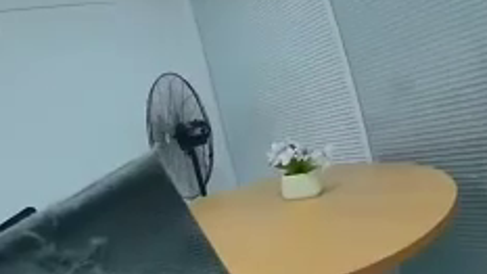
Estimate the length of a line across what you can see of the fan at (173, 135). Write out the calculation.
Real size ≈ 36.8 cm
Endpoints: (149, 135), (210, 135)
Size in the image = 210 − 149 = 61 px
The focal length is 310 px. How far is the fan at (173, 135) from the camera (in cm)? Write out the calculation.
Depth = focal length × real size / size in the image = 310 × 36.8 / 61 = 187.0 cm
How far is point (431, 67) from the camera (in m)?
0.98
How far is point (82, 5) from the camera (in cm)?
206.8
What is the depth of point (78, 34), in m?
2.03
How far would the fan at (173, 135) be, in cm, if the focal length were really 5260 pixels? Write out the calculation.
Depth = focal length × real size / size in the image = 5260 × 36.8 / 61 = 3173.2 cm
